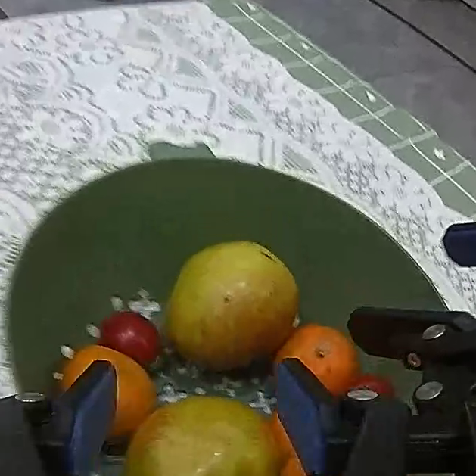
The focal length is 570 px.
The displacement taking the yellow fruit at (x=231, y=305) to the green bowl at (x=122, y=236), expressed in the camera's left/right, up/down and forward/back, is 5.2cm left, 3.2cm up and 1.8cm forward.
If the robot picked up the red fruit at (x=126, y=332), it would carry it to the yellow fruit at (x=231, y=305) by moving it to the right in the frame.
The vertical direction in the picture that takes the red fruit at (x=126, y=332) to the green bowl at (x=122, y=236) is up.
